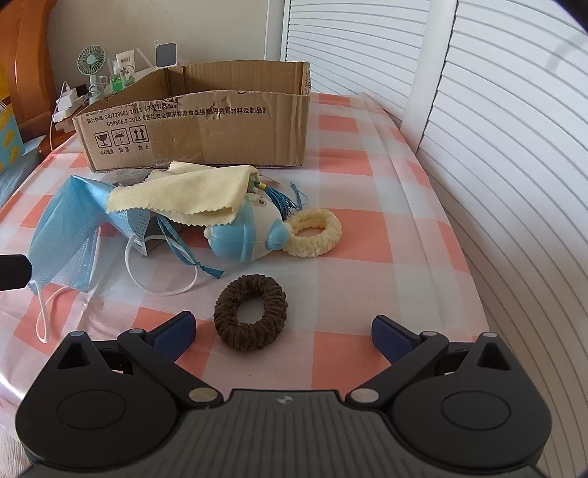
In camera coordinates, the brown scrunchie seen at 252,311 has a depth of 15.5cm.
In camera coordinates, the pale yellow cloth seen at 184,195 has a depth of 15.1cm.
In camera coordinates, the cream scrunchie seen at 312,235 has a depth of 19.9cm.
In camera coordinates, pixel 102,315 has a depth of 14.5cm.
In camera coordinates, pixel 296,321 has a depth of 15.3cm.
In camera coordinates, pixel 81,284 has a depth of 15.5cm.
